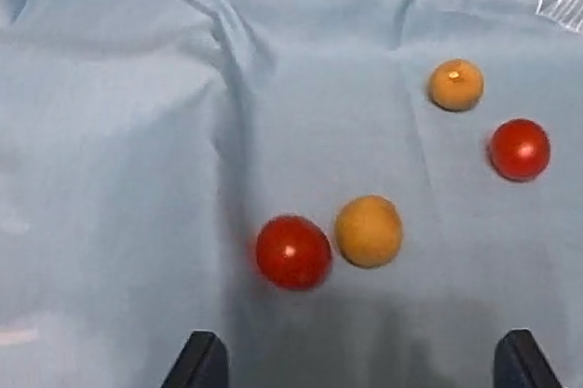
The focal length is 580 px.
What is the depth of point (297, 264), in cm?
19.5
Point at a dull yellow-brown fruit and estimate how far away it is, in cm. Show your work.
Position in the image: (370, 230)
Edge pixels: (368, 195), (368, 267)
Span in the image = 267 - 195 = 72 px
Real span ~ 2.6 cm
Depth = focal length * real span / span in the image = 580 * 2.6 / 72 = 20.9 cm
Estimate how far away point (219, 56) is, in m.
0.246
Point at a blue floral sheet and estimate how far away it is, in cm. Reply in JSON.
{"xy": [183, 3], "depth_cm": 26.0}
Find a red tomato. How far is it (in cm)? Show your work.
Position in the image: (292, 251)
Edge pixels: (255, 252), (331, 252)
Span in the image = 331 - 255 = 76 px
Real span ~ 2.6 cm
Depth = focal length * real span / span in the image = 580 * 2.6 / 76 = 19.8 cm
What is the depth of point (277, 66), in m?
0.291
